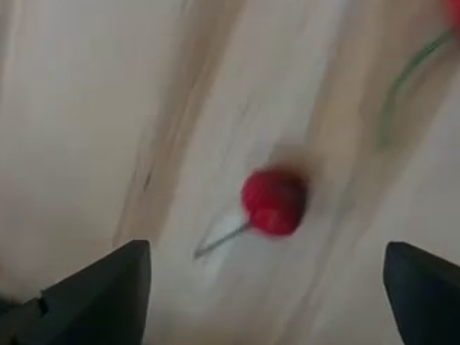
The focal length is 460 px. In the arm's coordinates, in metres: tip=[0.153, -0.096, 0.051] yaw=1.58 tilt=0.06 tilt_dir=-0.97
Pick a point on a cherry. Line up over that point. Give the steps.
Cherry: at (272, 199)
Going straight down, the gripper lands at: (266, 191)
Error right in the image ≈ 0.002 m
Error up in the image ≈ -0.002 m
Image right, in the arm's axes = (cos(yaw), sin(yaw)) = (cos(1.58), sin(1.58)) = (-0.009, 1.000)
Image up, in the arm's axes = (-sin(yaw), cos(yaw)) = (-1.000, -0.009)
Move = error right × image right + error up × image up = 0.002 × (-0.009, 1.000) + (-0.002) × (-1.000, -0.009) = (0.002, 0.002) m
Goal = tip + move = (0.153, -0.096) + (0.002, 0.002) = (0.155, -0.094) m
Length of the move = √(0.002² + 0.002²) = 0.003 m
Lined up to begin with (within 0.02 m)? 0.003 < 0.02, so yes
